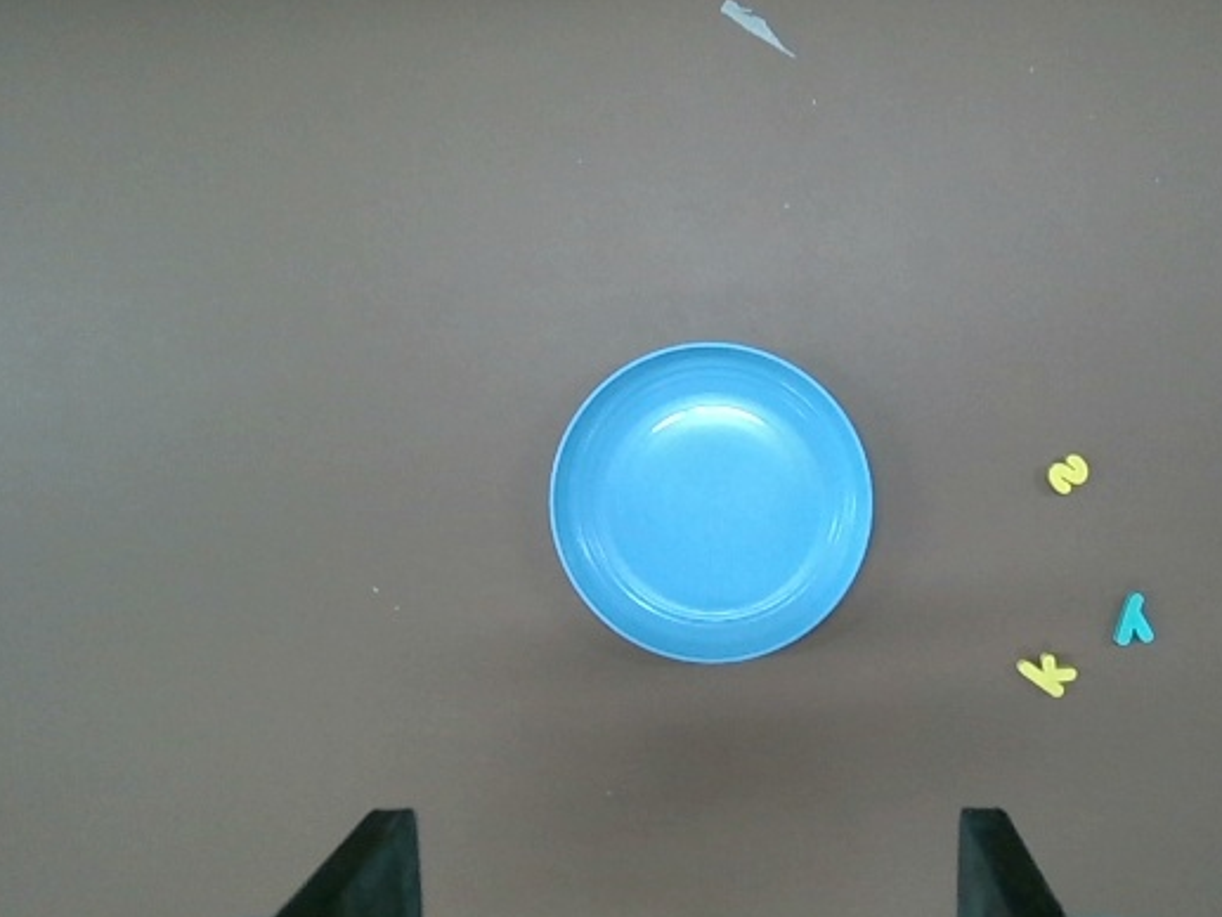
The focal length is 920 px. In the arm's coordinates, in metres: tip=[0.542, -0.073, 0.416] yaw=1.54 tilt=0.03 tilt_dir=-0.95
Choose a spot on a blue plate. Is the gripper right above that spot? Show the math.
Blue plate: at (712, 490)
Going straight down, the gripper lands at: (751, 510)
Gap right in the picture ≈ -0.024 m
Gap up in the picture ≈ 0.013 m
Picture right, in the arm's axes = (cos(yaw), sin(yaw)) = (cos(1.54), sin(1.54)) = (0.031, 1.000)
Picture up, in the arm's axes = (-sin(yaw), cos(yaw)) = (-1.000, 0.031)
Move = gap right × picture right + gap up × picture up = -0.024 × (0.031, 1.000) + 0.013 × (-1.000, 0.031) = (-0.014, -0.024) m
New position = tip + move = (0.542, -0.073) + (-0.014, -0.024) = (0.528, -0.097) m
Length of the move = √((-0.014)² + (-0.024)²) = 0.028 m
Lined up (within 0.02 m)? 0.028 ≥ 0.02, so no
